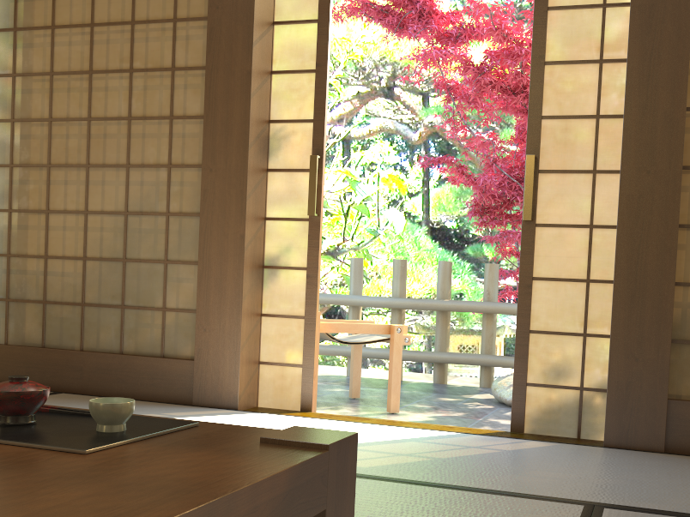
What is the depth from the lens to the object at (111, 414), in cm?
131.6
